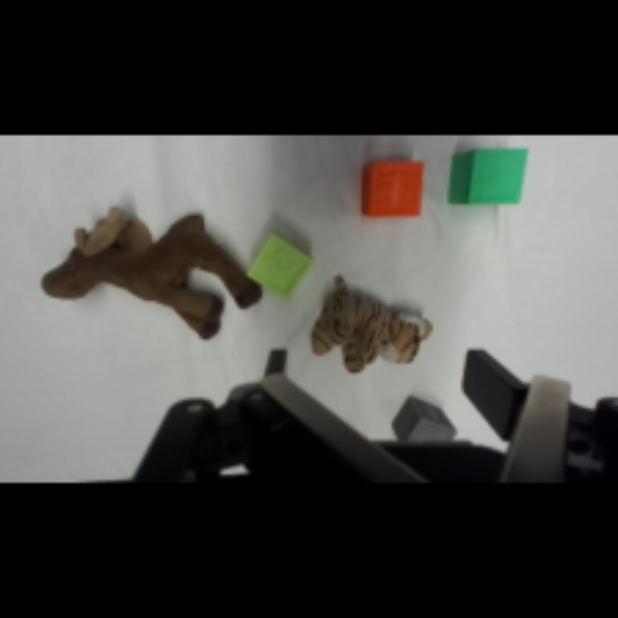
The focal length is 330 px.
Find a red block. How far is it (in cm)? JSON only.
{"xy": [393, 188], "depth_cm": 34.4}
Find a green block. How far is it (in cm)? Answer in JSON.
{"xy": [489, 175], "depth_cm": 34.3}
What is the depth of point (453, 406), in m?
0.483
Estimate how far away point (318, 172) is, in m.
0.384
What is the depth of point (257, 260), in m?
0.361
